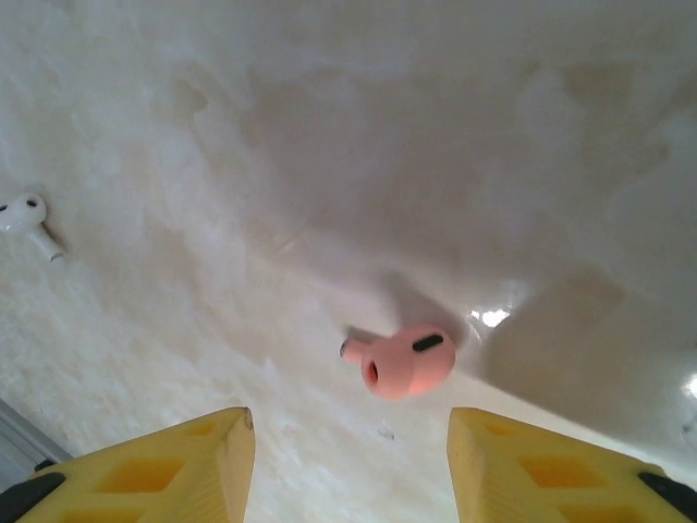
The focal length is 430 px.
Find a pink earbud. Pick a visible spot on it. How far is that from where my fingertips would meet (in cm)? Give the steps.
Where the fingertips would meet: at (351, 428), depth ~ 9.3 cm
Pink earbud: at (407, 364), depth ~ 9.6 cm
Ahead = object depth - fingertip depth = 9.6 - 9.3 = 0.3 cm
Right of the fingertips ~ 1.3 cm
Down from the fingertips ~ -1.3 cm
Straight-line distance = sqrt(ahead**2 + right**2 + down**2) = sqrt(0.3**2 + 1.3**2 + (-1.3)**2) = 1.9 cm
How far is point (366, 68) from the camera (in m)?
0.088
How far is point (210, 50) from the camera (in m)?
0.106
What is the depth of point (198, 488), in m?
0.062
